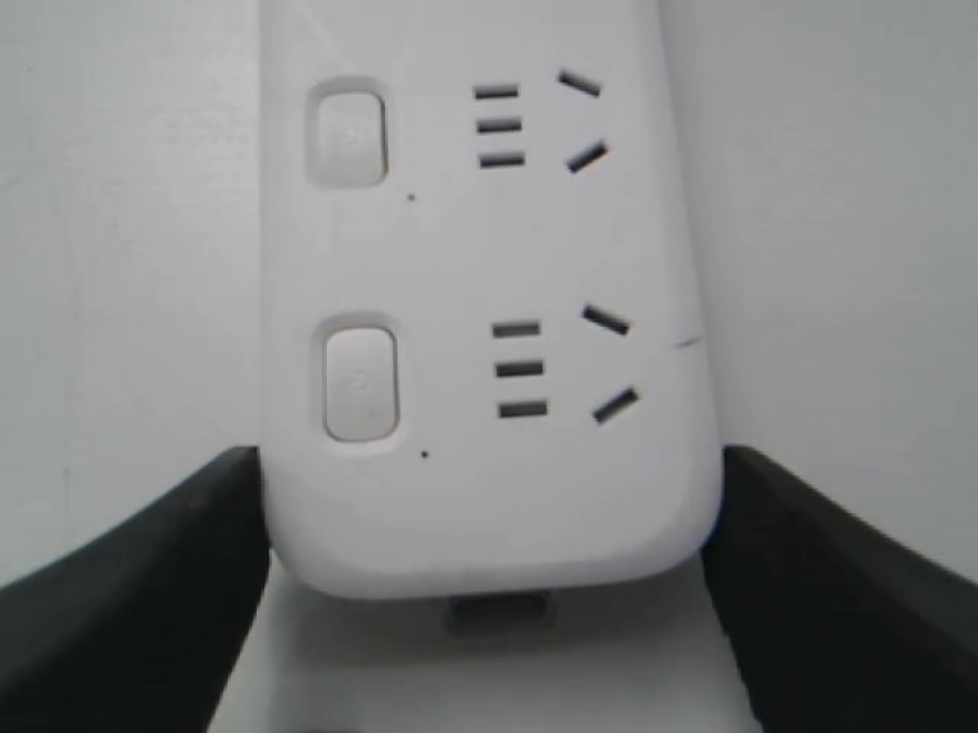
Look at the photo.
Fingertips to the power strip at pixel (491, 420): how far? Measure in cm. About 2.1 cm from the power strip at pixel (491, 420).
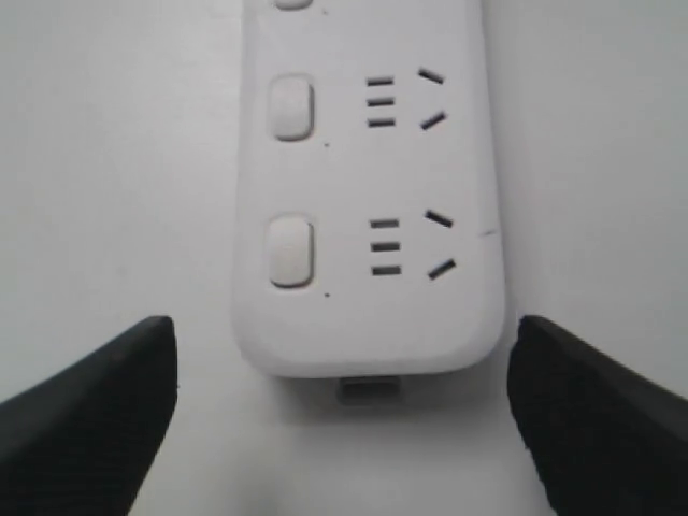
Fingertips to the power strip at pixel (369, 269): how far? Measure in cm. About 2.8 cm from the power strip at pixel (369, 269).
